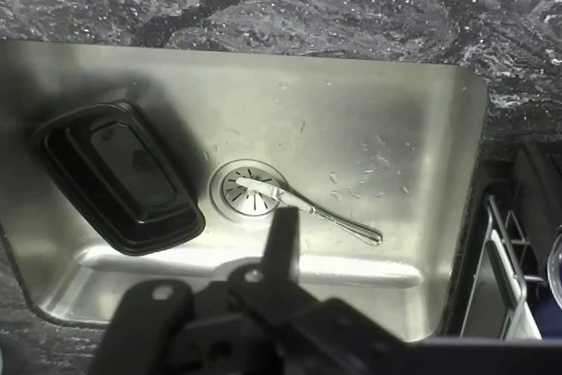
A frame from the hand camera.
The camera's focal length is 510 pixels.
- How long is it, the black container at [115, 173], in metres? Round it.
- 0.22 metres
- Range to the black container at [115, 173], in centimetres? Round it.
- 71 centimetres
